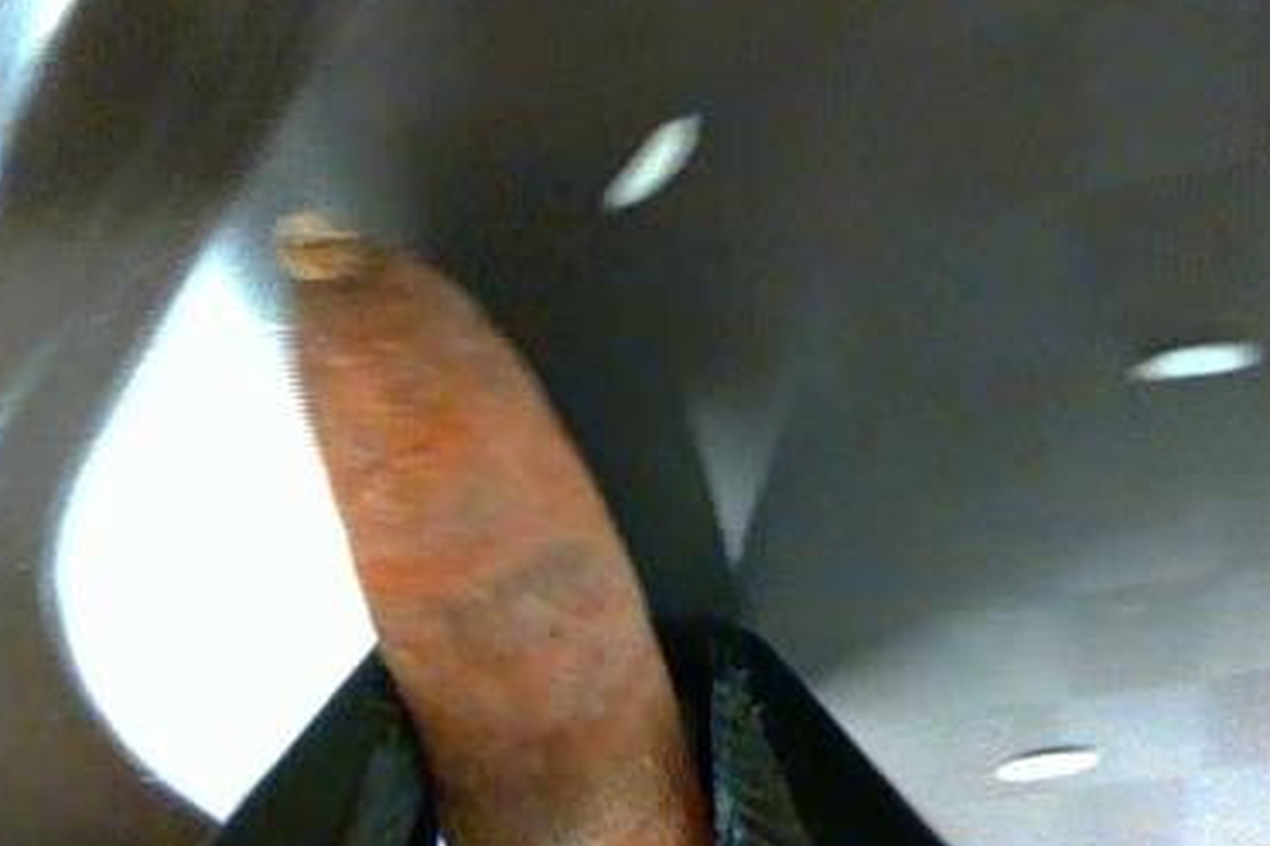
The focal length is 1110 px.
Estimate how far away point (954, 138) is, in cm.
7.4
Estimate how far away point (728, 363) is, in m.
0.08
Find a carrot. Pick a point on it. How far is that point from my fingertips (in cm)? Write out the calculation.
Where the fingertips would meet: pixel (546, 690), depth ≈ 9.5 cm
Carrot: pixel (493, 567), depth ≈ 7.5 cm
Forward = object depth - fingertip depth = 7.5 - 9.5 = -2.0 cm
Right of the fingertips ≈ -0.3 cm
Down from the fingertips ≈ -1.6 cm
Distance = √(forward² + right² + down²) = √((-2.0)² + (-0.3)² + (-1.6)²) = 2.6 cm
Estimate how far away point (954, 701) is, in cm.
10.0
